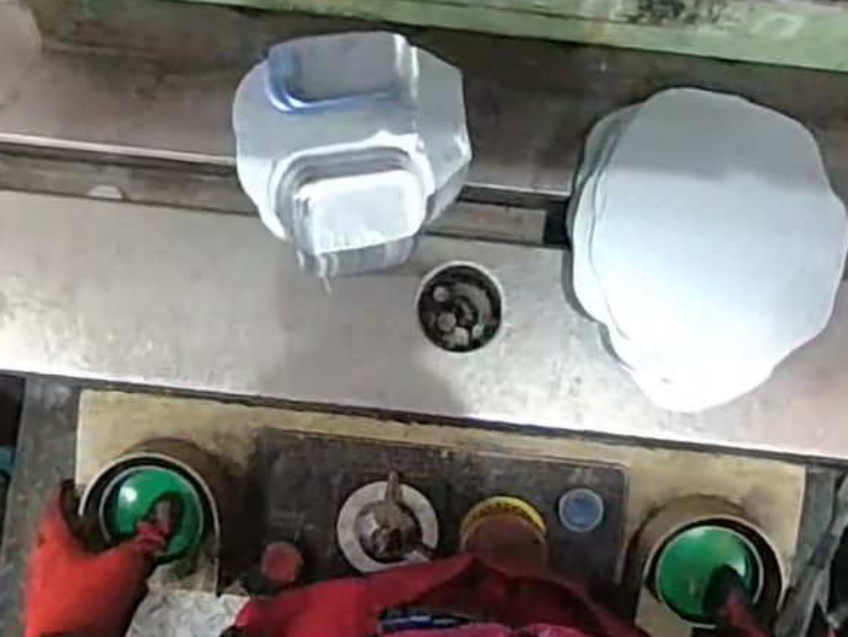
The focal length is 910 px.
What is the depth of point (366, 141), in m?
0.455
